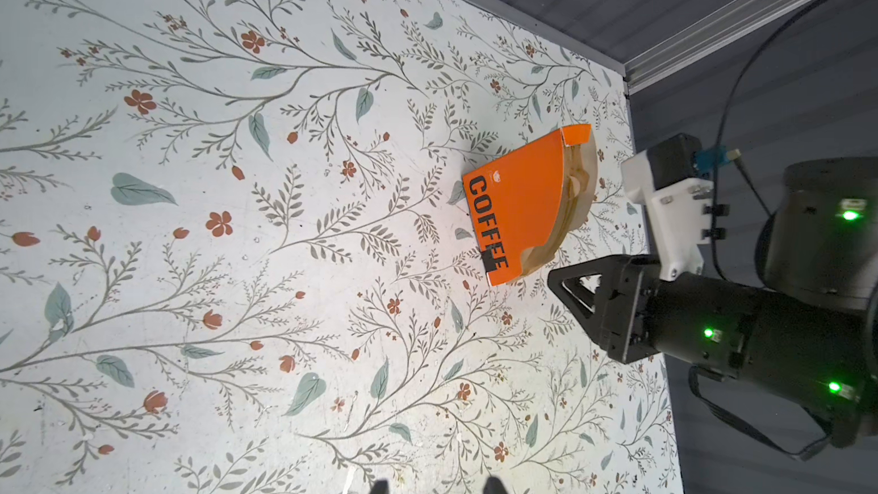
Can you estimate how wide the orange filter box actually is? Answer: Roughly 4.8 in.
